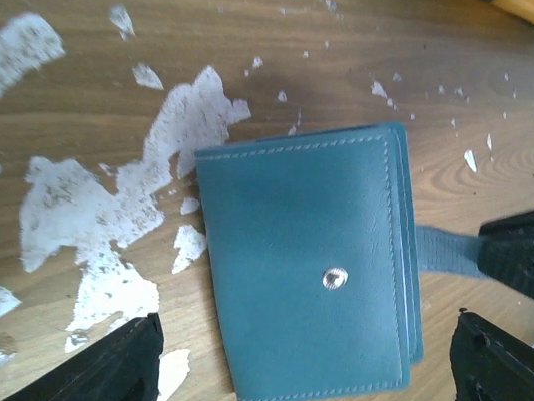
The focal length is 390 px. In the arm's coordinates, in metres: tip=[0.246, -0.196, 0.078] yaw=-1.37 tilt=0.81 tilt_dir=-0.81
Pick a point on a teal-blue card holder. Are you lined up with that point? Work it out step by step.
Teal-blue card holder: at (309, 212)
Where the gripper would land if it went straight down: (181, 284)
Error right in the picture ≈ 0.032 m
Error up in the picture ≈ 0.027 m
Picture right, in the arm's axes = (cos(yaw), sin(yaw)) = (cos(-1.37), sin(-1.37)) = (0.199, -0.980)
Picture up, in the arm's axes = (-sin(yaw), cos(yaw)) = (0.980, 0.199)
Move = error right × picture right + error up × picture up = 0.032 × (0.199, -0.980) + 0.027 × (0.980, 0.199) = (0.033, -0.026) m
New position = tip + move = (0.246, -0.196) + (0.033, -0.026) = (0.279, -0.222) m
Length of the move = √(0.033² + (-0.026)²) = 0.042 m
Lined up (within 0.02 m)? 0.042 ≥ 0.02, so no
